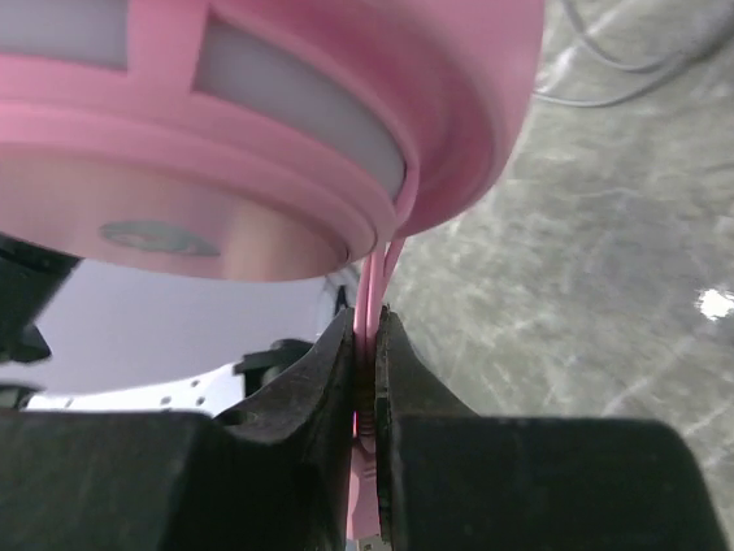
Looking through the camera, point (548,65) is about 32 cm away.
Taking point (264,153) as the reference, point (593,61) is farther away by 22 cm.
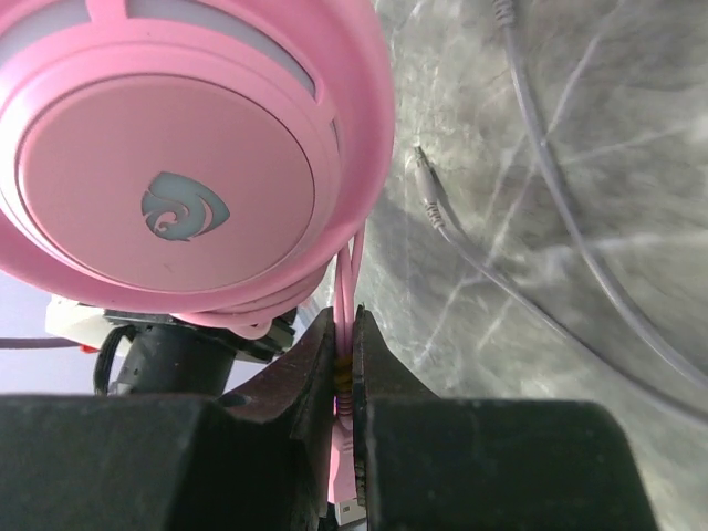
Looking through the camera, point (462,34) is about 17 cm away.
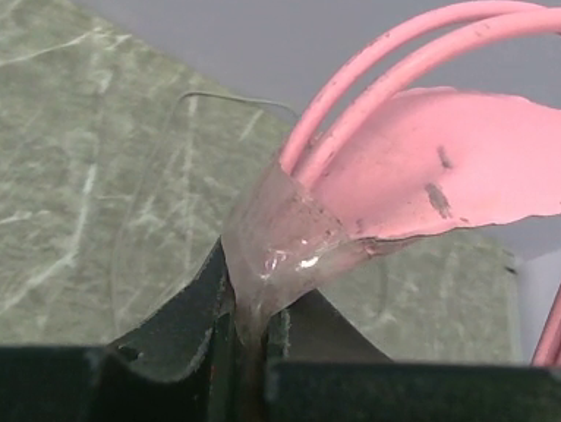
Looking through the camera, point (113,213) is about 54 cm away.
